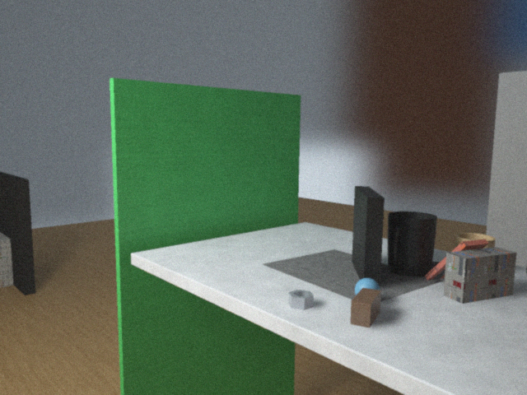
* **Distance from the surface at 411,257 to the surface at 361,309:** 28.8 cm
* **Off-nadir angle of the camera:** 82°
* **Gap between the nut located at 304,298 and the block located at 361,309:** 7.5 cm
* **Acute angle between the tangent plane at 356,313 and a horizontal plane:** 90°
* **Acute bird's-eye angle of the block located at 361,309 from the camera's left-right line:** 63°
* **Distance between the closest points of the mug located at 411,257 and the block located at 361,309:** 18.9 cm
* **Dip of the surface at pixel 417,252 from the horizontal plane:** 87°
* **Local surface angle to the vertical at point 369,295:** 90°
